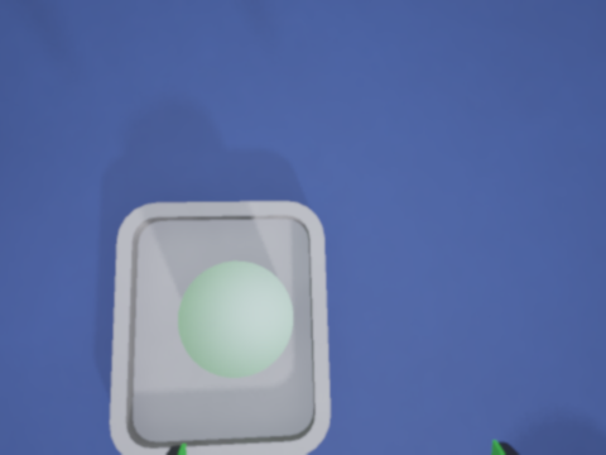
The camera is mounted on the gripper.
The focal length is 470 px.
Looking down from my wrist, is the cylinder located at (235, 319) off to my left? Yes
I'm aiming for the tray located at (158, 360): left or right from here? Left
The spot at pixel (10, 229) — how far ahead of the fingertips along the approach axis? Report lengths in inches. 3.4 in
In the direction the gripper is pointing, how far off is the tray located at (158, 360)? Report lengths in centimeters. 6.6 cm
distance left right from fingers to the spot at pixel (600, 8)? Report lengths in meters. 0.143 m right
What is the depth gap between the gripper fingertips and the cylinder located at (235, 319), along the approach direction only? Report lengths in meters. 0.044 m
